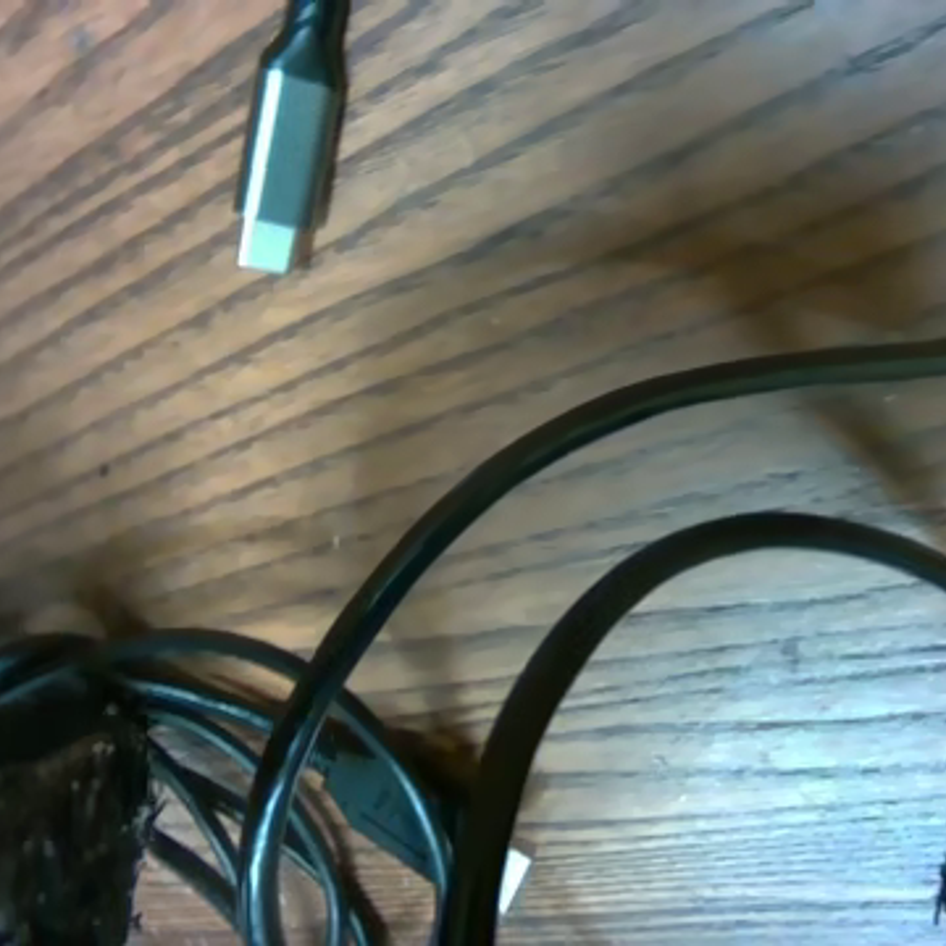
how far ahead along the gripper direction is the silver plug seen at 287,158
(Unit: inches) That'd be 2.3 in.
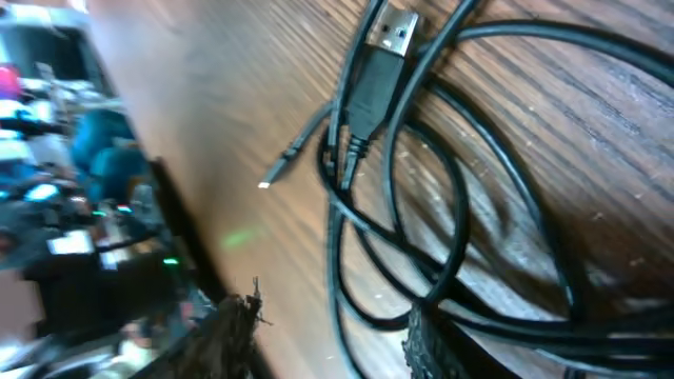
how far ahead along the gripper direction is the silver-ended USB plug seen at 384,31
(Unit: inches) That'd be 2.2 in.
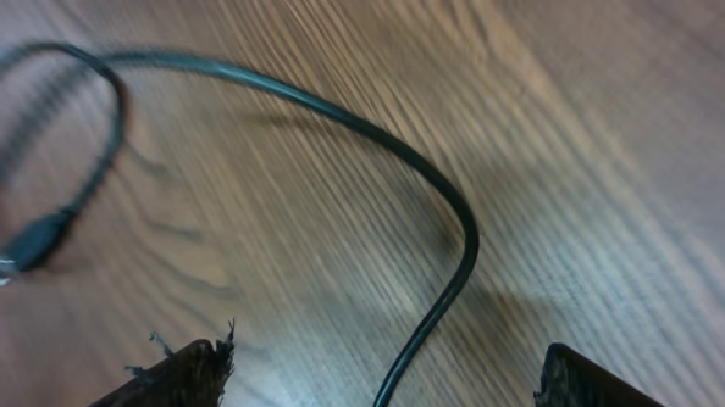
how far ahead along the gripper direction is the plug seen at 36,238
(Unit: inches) That'd be 4.2 in.
